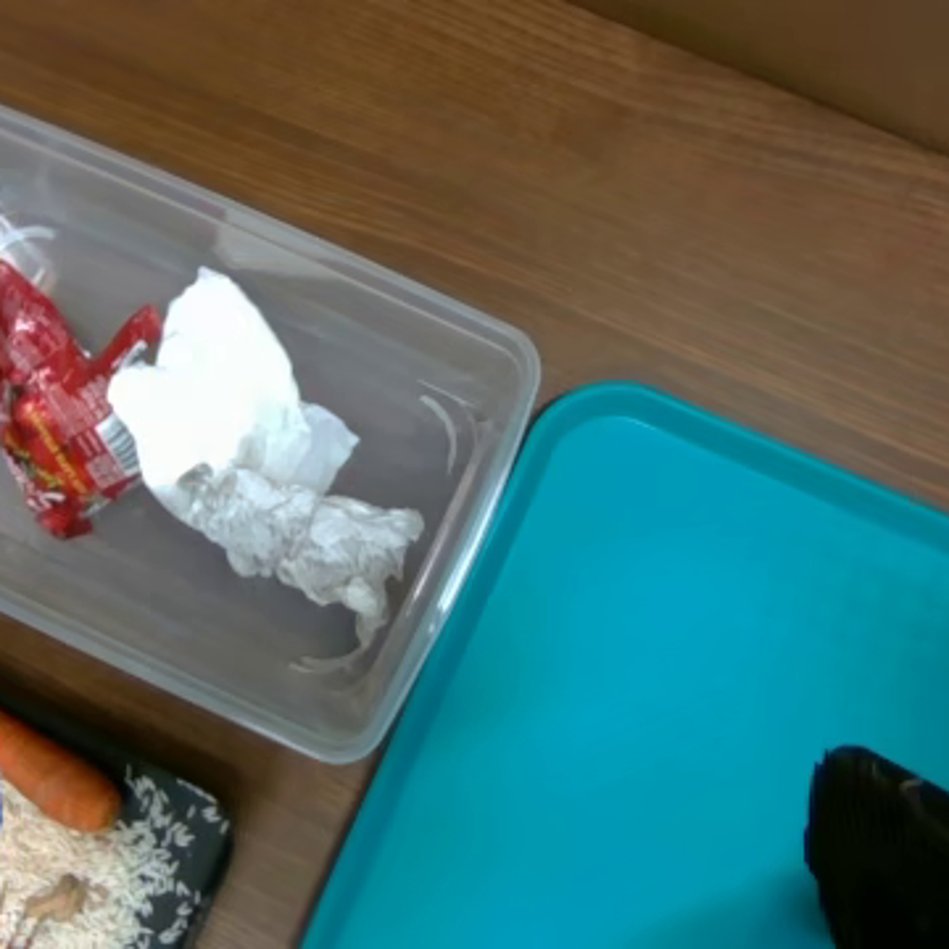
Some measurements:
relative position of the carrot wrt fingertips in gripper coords Left by 6.3in, down by 9.1in and forward by 8.8in
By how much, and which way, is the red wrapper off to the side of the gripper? Left by 6.4in
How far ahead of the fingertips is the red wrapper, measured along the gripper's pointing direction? 11.9in
